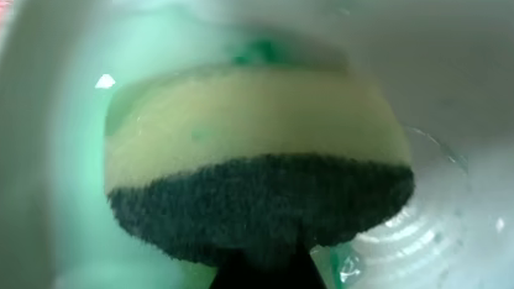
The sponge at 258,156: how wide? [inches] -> 1.7 in
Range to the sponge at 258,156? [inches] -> 3.4 in
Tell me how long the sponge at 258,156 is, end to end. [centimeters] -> 7.3 cm
